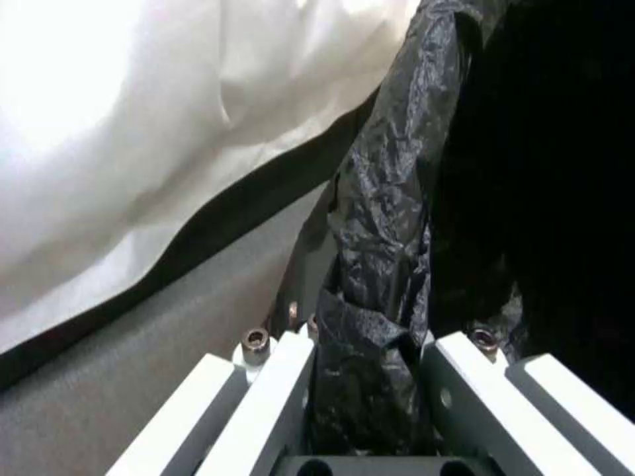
Can you tell how far point (138, 258) is from the camera? Give it in inches. Number only.
7.2
Please compare point (157, 252) and point (338, 422) and say which is nearer to the camera.
point (338, 422)
Less than 30 inches from the camera: is that where point (169, 292) is?
Yes.
Tell me the distance from the viewpoint to point (383, 436). Give it in inches. Number only.
3.5
distance from camera to point (99, 328)? Give it in inches. Number only.
10.5
Can you tell how far point (135, 303) is from the camera? Give it in inches. Number only.
11.0
Straight-line distance, point (338, 422) to point (157, 252)? Give it in inches. Number only.
5.9
